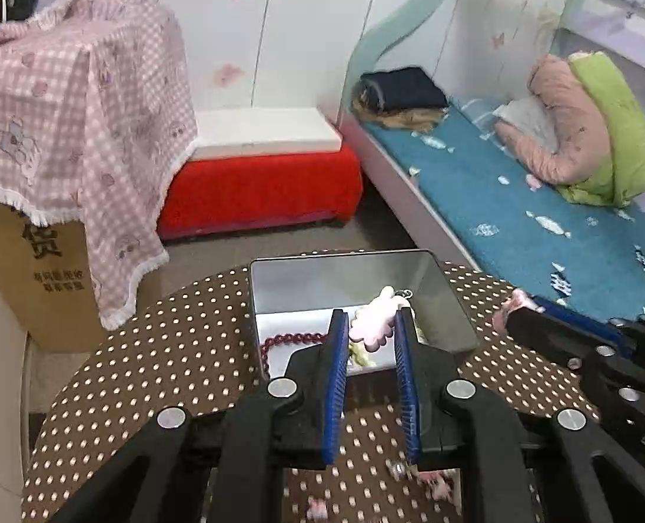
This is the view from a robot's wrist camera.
Tell which is farther away: pixel (436, 60) or pixel (243, 133).
1. pixel (243, 133)
2. pixel (436, 60)
2
Tell which is farther away: pixel (223, 216) or pixel (183, 157).
1. pixel (183, 157)
2. pixel (223, 216)
2
From this vantage point, how far off is pixel (264, 56)?
1. 2.240 metres
2. 4.208 metres
3. 1.193 metres
3
Pixel (207, 60) — depth?
1. 0.608 metres
2. 0.327 metres
3. 1.132 metres
3
the depth at pixel (439, 167)?
1. 0.543 metres
2. 0.380 metres
3. 0.776 metres
4. 1.110 metres
4
